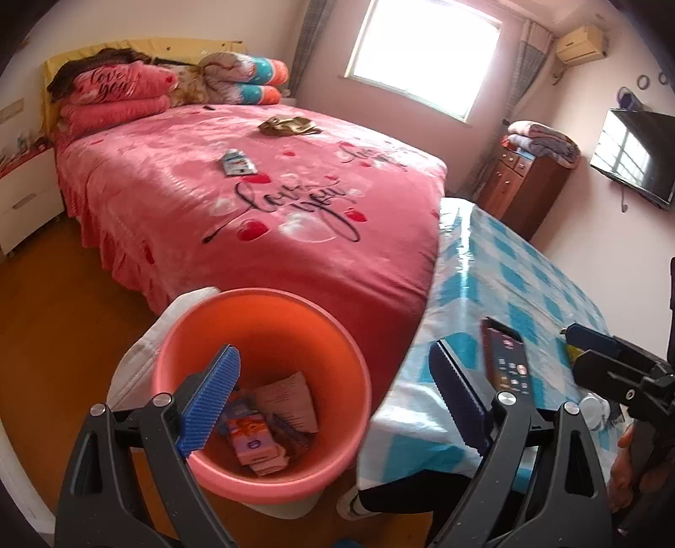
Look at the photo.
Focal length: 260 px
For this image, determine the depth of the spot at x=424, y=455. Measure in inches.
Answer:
5.5 inches
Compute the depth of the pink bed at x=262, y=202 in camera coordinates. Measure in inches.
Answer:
19.9 inches
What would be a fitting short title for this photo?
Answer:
Gripper in a Tidy Bedroom
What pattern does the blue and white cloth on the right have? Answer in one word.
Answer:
Checkered
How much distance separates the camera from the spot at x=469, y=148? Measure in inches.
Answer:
88.3 inches
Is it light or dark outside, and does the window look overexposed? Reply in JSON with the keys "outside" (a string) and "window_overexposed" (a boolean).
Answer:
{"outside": "light", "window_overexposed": true}
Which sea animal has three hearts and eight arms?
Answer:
An octopus has three hearts and eight arms.
